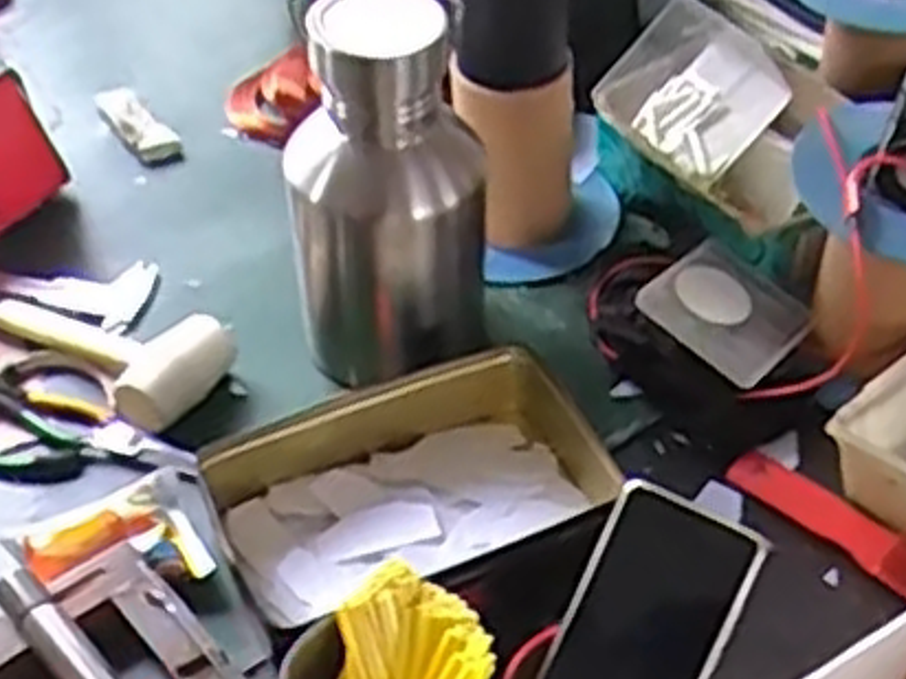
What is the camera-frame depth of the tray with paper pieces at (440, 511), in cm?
76.1
